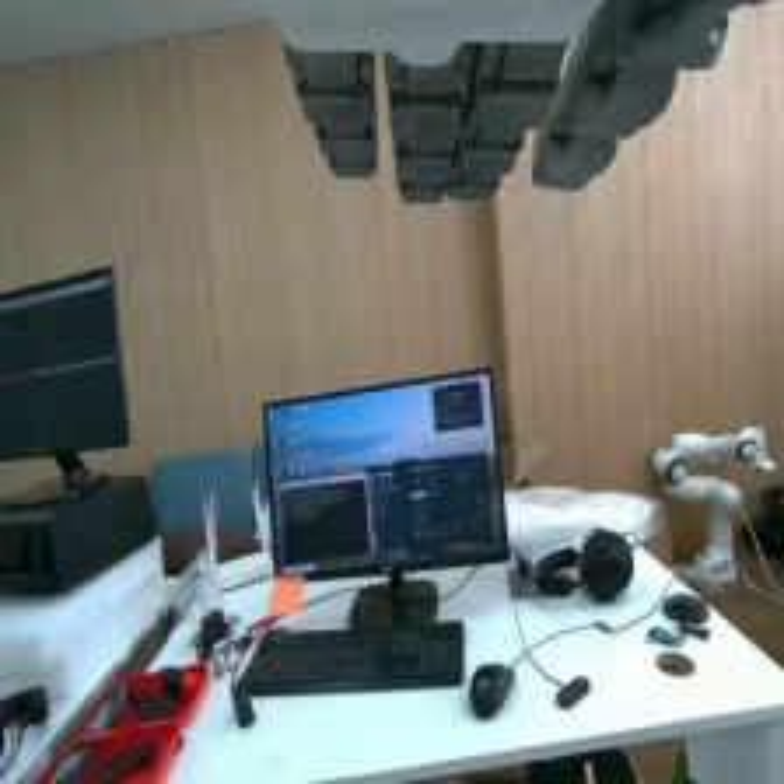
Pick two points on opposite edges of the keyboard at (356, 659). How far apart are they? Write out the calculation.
Real size: about 43.5 cm
Endpoints: (249, 666), (462, 654)
Size in pixels = sqrt((462 - 249)^2 + (666 - 654)^2) = 213 px
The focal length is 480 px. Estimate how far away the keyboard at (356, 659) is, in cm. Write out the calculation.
Distance = focal length * real size / size in pixels = 480 * 43.5 / 213 = 98.0 cm
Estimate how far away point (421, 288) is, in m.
2.796
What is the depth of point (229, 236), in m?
2.808
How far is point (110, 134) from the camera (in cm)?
278.6
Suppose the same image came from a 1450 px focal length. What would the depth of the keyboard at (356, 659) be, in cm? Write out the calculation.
Distance = focal length * real size / size in pixels = 1450 * 43.5 / 213 = 296.1 cm
